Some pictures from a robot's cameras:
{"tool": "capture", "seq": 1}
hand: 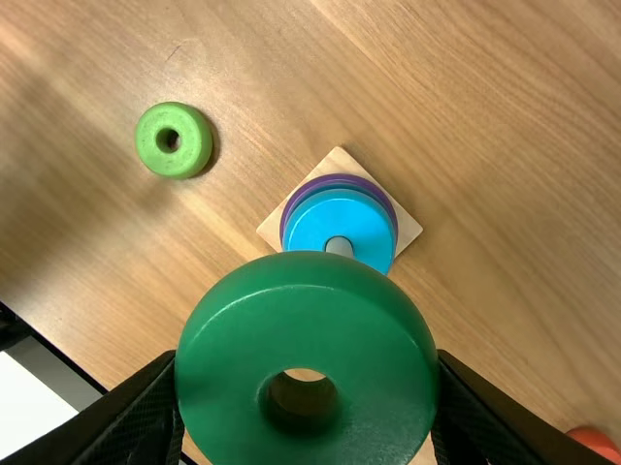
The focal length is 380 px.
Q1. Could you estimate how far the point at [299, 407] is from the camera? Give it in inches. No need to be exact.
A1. 4 inches

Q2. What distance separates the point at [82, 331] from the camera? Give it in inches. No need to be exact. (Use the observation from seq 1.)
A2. 12 inches

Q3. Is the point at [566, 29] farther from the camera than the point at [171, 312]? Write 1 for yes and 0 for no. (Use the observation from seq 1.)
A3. 0

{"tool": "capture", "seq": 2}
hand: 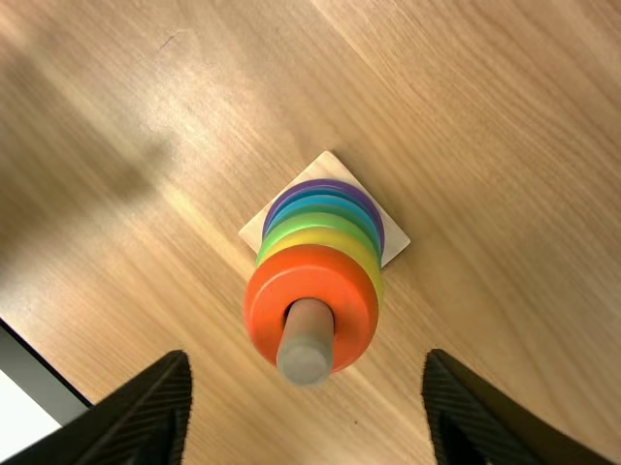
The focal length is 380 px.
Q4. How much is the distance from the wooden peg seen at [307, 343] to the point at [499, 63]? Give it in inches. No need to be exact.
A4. 10 inches

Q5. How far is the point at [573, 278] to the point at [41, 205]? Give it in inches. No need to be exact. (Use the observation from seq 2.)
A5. 16 inches

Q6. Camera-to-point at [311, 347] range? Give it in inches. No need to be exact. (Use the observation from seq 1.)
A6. 3 inches

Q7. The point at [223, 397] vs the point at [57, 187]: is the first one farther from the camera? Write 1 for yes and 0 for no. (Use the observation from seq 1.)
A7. 0

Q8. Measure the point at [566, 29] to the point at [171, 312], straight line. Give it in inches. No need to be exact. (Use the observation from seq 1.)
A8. 14 inches

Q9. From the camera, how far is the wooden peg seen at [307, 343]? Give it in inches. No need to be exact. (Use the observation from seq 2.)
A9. 4 inches

